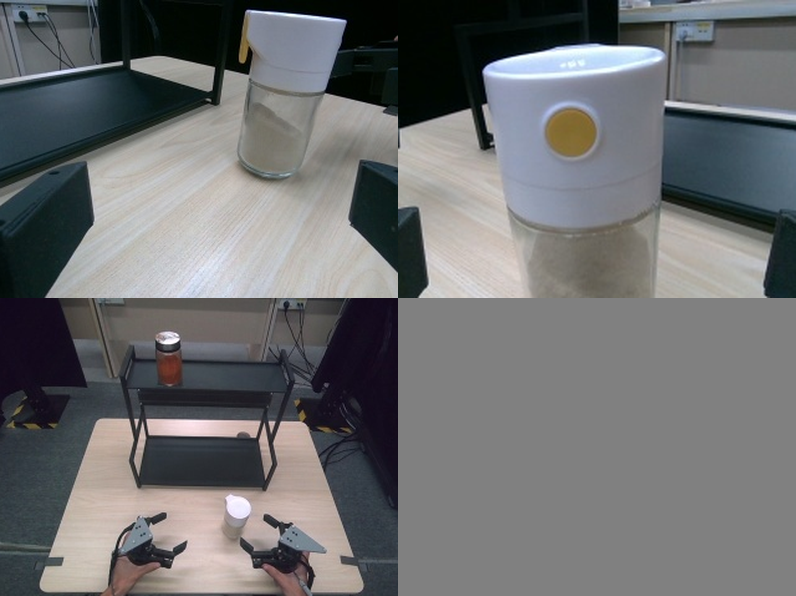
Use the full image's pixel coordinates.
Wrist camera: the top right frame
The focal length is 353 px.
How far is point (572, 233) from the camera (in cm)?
12.6
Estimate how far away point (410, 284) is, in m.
0.09
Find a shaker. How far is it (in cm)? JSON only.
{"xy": [579, 162], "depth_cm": 11.3}
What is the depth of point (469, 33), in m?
0.38
